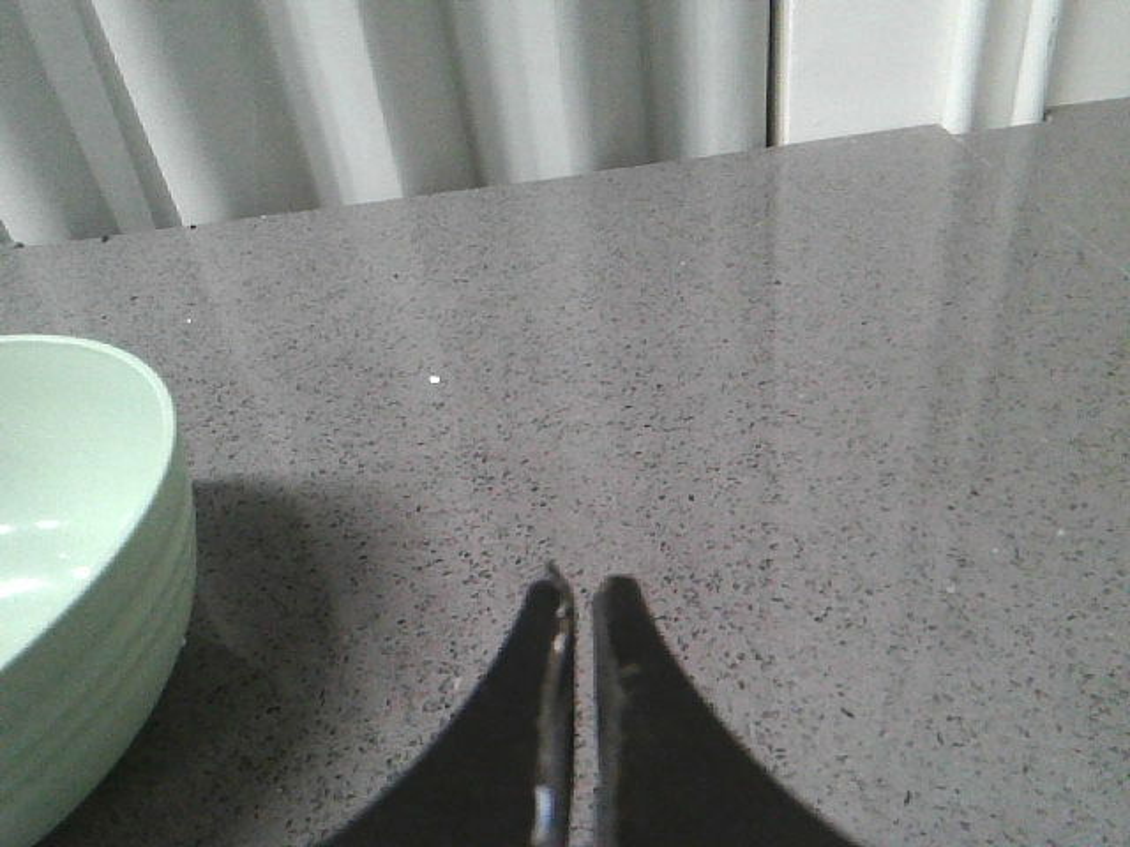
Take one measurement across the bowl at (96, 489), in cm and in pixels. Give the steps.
Actual span ≈ 13.4 cm
Edge pixels: (97, 343), (97, 782)
Apparent span = 782 − 343 = 439 px
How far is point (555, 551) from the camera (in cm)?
31.8
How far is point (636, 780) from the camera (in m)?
0.069
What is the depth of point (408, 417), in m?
0.399
